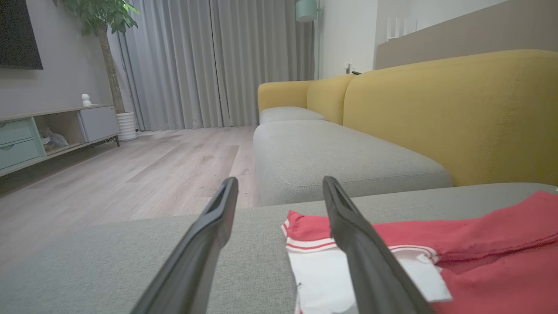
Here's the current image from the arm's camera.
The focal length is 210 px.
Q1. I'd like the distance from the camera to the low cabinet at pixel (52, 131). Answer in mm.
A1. 1947 millimeters

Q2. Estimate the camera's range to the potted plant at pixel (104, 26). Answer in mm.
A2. 2441 millimeters

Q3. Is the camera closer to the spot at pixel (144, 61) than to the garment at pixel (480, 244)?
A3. nope

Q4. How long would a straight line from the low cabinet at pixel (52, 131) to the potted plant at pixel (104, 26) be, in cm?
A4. 143.4 centimeters

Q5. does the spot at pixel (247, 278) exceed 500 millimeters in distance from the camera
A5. nope

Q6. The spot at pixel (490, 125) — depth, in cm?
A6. 56.1 centimeters

